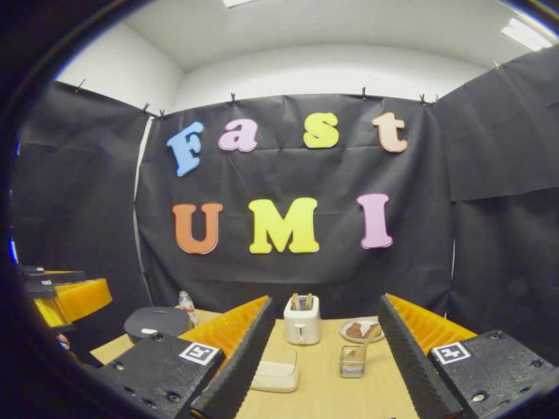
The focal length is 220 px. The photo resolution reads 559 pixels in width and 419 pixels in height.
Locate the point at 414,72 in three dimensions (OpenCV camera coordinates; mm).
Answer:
(984, -1289, 1118)

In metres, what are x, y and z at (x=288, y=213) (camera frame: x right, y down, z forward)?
(0.046, 0.024, 1.154)

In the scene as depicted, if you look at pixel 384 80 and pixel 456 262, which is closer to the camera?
pixel 456 262

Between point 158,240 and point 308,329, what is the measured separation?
1.00m

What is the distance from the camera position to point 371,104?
1.15m

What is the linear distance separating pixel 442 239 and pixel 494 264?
391mm

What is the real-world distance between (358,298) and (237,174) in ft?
3.37

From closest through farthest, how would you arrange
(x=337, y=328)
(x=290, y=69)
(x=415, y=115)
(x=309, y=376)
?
(x=309, y=376), (x=337, y=328), (x=415, y=115), (x=290, y=69)

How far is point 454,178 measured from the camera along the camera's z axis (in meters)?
0.93

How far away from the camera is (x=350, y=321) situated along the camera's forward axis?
809mm

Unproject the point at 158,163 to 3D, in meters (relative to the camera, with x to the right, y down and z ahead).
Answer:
(-0.812, -0.336, 1.213)

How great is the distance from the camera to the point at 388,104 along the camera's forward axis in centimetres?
111.8

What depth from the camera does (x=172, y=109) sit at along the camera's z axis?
4.139 ft

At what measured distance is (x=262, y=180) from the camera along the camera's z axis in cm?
117.4

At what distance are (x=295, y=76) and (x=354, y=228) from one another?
48.52 inches

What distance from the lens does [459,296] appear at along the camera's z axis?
790mm

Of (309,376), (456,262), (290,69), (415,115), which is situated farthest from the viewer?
(290,69)

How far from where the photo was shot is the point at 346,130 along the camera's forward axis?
3.776ft

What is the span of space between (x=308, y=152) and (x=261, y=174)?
11.72 inches

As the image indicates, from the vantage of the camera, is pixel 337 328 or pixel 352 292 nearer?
pixel 337 328

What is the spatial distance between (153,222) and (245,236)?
609 mm

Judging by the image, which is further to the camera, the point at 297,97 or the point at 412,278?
the point at 297,97

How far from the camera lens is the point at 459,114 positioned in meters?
0.81
